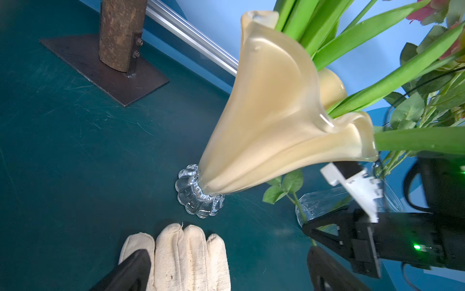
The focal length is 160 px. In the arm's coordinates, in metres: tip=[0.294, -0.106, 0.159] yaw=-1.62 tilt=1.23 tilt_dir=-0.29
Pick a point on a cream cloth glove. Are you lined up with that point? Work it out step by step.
Cream cloth glove: pixel (189, 262)
Where the gripper would land if lowered vertically: (161, 271)
Offset right in the picture ≈ 0.034 m
Offset up in the picture ≈ 0.011 m
Picture right, in the arm's axes = (cos(yaw), sin(yaw)) = (cos(-1.62), sin(-1.62)) = (-0.049, -0.999)
Picture up, in the arm's axes = (-sin(yaw), cos(yaw)) = (0.999, -0.049)
Move = offset right · picture right + offset up · picture up = 0.034 · (-0.049, -0.999) + 0.011 · (0.999, -0.049) = (0.009, -0.035) m
New position = tip + move = (0.294, -0.106) + (0.009, -0.035) = (0.303, -0.141) m
Length of the move = √(0.009² + (-0.035)²) = 0.036 m
Lined up (within 0.02 m)? 0.036 ≥ 0.02, so no
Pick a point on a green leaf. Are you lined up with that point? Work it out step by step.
Green leaf: pixel (372, 26)
Where the gripper would land if lowered vertically: (161, 271)
Offset right in the picture ≈ 0.069 m
Offset up in the picture ≈ 0.153 m
Picture right, in the arm's axes = (cos(yaw), sin(yaw)) = (cos(-1.62), sin(-1.62)) = (-0.049, -0.999)
Picture up, in the arm's axes = (-sin(yaw), cos(yaw)) = (0.999, -0.049)
Move = offset right · picture right + offset up · picture up = 0.069 · (-0.049, -0.999) + 0.153 · (0.999, -0.049) = (0.149, -0.076) m
New position = tip + move = (0.294, -0.106) + (0.149, -0.076) = (0.443, -0.182) m
Length of the move = √(0.149² + (-0.076)²) = 0.167 m
Lined up (within 0.02 m)? 0.167 ≥ 0.02, so no
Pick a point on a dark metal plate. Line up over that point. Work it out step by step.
Dark metal plate: pixel (76, 50)
Where the gripper would land if lowered vertically: (161, 271)
Offset right in the picture ≈ -0.206 m
Offset up in the picture ≈ 0.269 m
Picture right, in the arm's axes = (cos(yaw), sin(yaw)) = (cos(-1.62), sin(-1.62)) = (-0.049, -0.999)
Picture up, in the arm's axes = (-sin(yaw), cos(yaw)) = (0.999, -0.049)
Move = offset right · picture right + offset up · picture up = -0.206 · (-0.049, -0.999) + 0.269 · (0.999, -0.049) = (0.279, 0.193) m
New position = tip + move = (0.294, -0.106) + (0.279, 0.193) = (0.573, 0.087) m
Length of the move = √(0.279² + 0.193²) = 0.339 m
Already lined up (within 0.02 m)? 0.339 ≥ 0.02, so no
